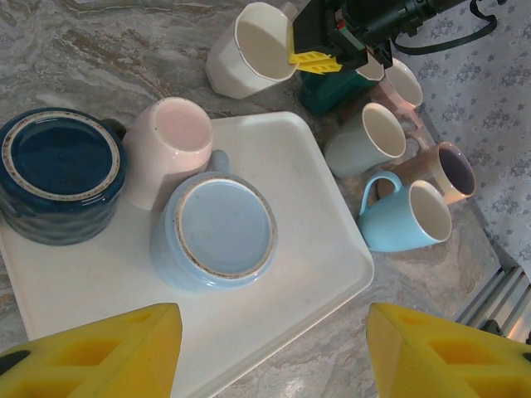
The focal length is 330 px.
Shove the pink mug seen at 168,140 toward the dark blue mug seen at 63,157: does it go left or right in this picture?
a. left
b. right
a. left
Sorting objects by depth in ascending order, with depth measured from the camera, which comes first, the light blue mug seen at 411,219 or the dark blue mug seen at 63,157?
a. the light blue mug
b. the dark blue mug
b. the dark blue mug
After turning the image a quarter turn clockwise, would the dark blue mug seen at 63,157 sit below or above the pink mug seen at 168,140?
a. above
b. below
a. above
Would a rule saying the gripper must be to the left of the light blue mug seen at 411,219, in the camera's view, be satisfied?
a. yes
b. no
a. yes
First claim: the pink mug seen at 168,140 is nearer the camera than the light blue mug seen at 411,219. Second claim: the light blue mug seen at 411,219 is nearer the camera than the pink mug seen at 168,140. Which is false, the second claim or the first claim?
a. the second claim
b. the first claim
a. the second claim
